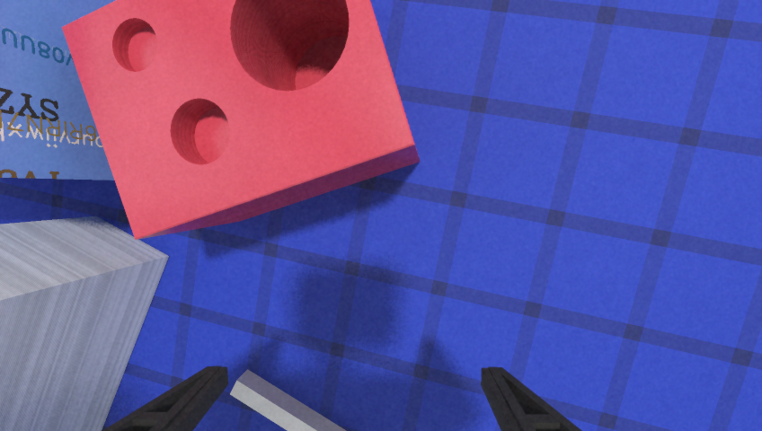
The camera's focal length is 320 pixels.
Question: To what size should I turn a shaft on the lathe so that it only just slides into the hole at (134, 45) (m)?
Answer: 0.02

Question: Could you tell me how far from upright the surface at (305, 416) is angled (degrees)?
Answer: 1

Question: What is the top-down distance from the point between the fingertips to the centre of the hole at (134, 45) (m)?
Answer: 0.13

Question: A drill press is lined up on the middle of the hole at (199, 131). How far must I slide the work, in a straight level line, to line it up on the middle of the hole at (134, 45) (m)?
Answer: 0.04

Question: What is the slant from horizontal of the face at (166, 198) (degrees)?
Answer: 0

